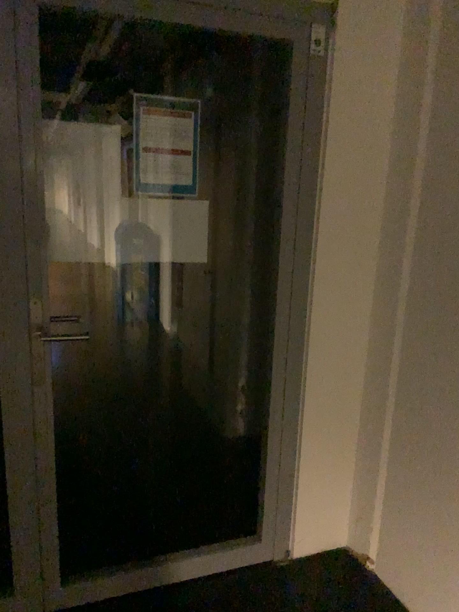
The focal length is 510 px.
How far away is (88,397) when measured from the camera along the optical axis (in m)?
3.65

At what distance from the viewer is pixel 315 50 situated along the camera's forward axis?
5.53 feet

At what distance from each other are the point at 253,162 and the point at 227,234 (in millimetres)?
419

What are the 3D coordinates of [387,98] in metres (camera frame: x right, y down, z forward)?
(0.56, -0.71, 1.79)

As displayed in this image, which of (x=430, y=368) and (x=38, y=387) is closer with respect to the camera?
(x=38, y=387)

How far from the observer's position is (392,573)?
6.40 feet

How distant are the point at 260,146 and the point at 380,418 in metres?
1.60

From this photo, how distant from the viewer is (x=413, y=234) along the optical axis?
5.84ft

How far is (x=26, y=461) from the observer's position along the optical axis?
1659mm

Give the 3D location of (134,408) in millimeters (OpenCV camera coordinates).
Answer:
(-641, 741, 3453)

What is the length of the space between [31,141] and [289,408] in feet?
4.20

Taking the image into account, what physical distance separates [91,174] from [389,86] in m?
1.07

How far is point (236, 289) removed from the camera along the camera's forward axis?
2.95 meters

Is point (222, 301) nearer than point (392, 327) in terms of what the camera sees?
No

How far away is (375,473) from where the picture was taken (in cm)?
201

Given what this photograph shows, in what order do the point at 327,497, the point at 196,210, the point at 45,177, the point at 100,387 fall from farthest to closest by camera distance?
the point at 100,387 → the point at 327,497 → the point at 196,210 → the point at 45,177

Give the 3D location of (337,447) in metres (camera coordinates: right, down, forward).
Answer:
(0.44, 0.60, 2.07)

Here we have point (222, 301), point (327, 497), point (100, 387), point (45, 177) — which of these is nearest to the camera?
point (45, 177)

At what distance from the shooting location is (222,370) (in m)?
3.21

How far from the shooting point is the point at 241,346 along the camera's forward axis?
117 inches

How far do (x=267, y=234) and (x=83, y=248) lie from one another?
1408 millimetres

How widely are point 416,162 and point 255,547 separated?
160 cm

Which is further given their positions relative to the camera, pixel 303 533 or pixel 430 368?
pixel 303 533
